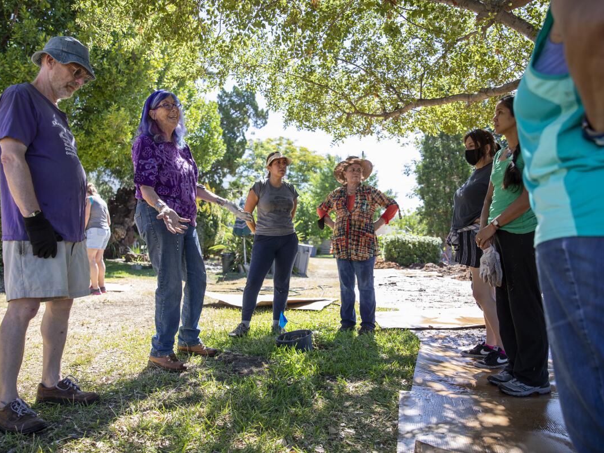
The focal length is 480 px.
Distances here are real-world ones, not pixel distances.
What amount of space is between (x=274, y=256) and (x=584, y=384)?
4182 mm

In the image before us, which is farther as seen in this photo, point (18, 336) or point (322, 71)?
point (322, 71)

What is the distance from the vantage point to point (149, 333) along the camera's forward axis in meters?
5.05

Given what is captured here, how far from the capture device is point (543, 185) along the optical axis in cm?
127

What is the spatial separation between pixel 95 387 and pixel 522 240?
2959mm

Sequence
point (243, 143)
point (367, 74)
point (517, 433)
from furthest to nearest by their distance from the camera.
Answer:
point (243, 143) > point (367, 74) > point (517, 433)

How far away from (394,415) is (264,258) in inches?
102

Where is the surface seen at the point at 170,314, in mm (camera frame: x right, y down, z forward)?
(-994, 663, 3578)

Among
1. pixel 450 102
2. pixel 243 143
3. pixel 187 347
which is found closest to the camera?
pixel 187 347

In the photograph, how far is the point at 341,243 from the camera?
5.29 metres

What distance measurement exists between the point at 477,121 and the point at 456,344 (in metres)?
5.85

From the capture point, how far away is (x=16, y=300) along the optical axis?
254 centimetres

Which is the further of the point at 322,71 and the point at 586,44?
the point at 322,71

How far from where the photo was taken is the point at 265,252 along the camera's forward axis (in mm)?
5106

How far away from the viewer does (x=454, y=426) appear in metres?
2.51

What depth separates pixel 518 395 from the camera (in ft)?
9.86

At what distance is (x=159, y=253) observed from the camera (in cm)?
353

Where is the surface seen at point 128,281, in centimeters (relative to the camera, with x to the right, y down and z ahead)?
(-388, 122, 1063)

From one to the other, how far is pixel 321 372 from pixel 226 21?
4750 mm

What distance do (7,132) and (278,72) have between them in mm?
6975

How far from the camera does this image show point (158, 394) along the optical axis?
3.03m

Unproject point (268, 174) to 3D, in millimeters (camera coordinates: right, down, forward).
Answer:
(-402, -622, 5731)

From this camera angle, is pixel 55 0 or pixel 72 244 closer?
pixel 72 244
